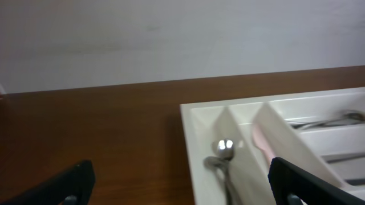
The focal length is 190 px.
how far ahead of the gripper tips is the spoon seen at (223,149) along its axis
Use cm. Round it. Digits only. 18
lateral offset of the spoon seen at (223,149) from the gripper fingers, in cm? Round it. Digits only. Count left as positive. -7
